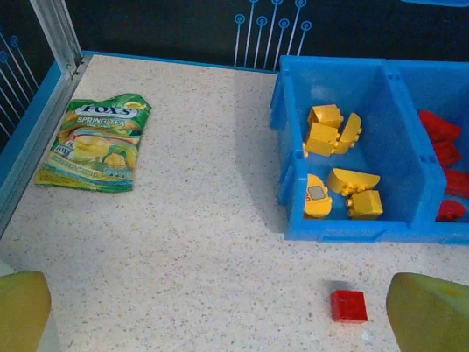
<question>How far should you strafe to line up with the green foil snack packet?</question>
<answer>Roughly 17.3 centimetres to the left for the green foil snack packet.</answer>
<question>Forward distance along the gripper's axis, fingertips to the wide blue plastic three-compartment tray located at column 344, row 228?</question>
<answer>25.5 centimetres in the pointing direction.</answer>
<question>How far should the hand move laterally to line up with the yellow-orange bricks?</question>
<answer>Should be 18.2 centimetres to the right.</answer>
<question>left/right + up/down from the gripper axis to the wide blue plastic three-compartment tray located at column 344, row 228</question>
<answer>In the gripper's own frame, pointing the fingers straight at the wide blue plastic three-compartment tray located at column 344, row 228 calls for a shift of 14.9 centimetres to the right and 17.2 centimetres down.</answer>
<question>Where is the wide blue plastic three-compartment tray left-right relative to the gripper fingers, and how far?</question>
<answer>Approximately 14.9 centimetres to the right.</answer>
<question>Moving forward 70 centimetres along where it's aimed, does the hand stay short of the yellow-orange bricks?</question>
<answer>Nope</answer>
